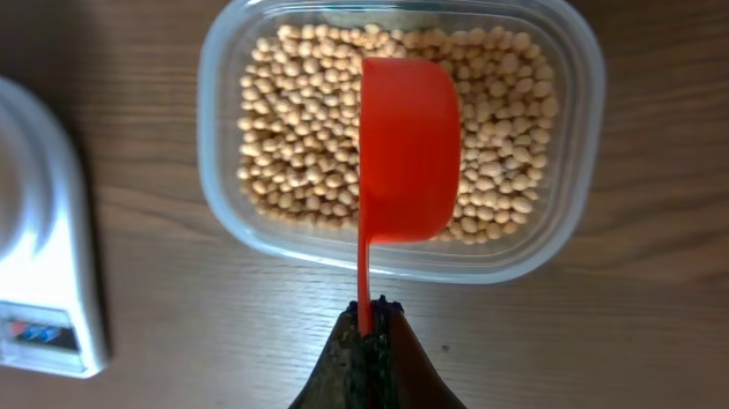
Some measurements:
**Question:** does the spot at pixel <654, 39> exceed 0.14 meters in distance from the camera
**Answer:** yep

